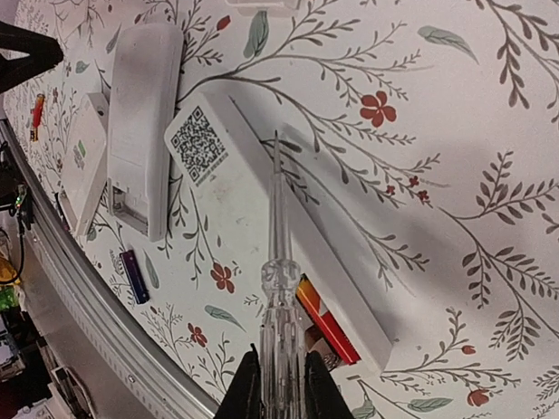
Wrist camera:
Q: Is the distance from the camera to pixel (376, 4) smaller than the distance from the camera to the QR label at (200, 144)? Write 1 for yes and 0 for no.
A: 1
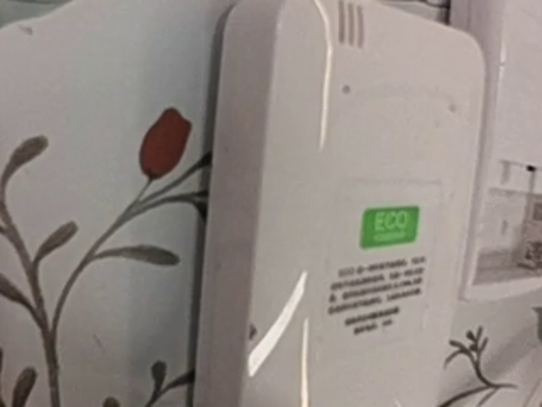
Q: Is the distance from the camera to pixel (530, 22) smaller than the distance from the camera to pixel (263, 362)? Write 1 for yes and 0 for no.
A: 0
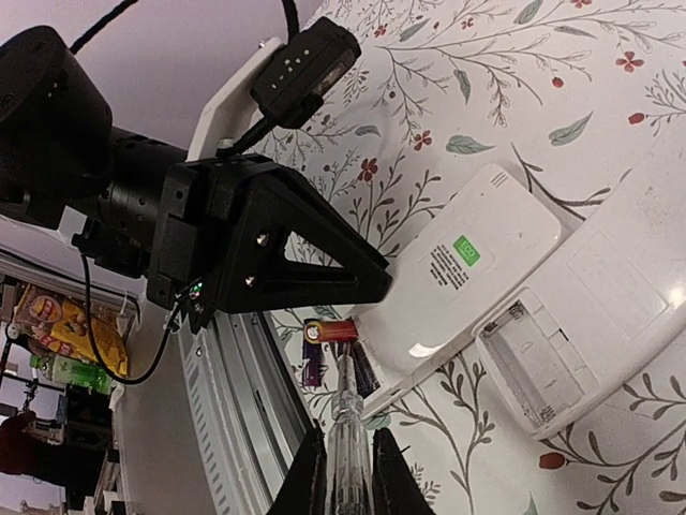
Q: Is the distance from the camera to pixel (300, 322) smaller than the distance from the camera to the red-orange battery at (341, 330)? Write 1 for yes and 0 for no.
A: 0
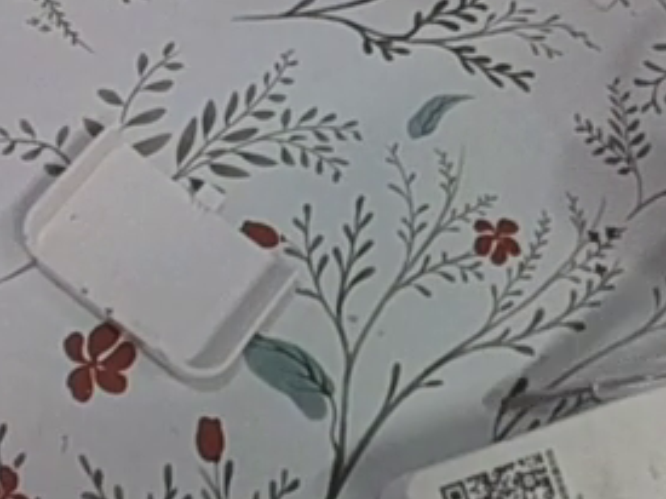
Q: Is the distance from the camera to pixel (425, 30) smaller than the distance from the camera to the loose white battery cover at (151, 274)? Write 1 for yes and 0 for no.
A: 0
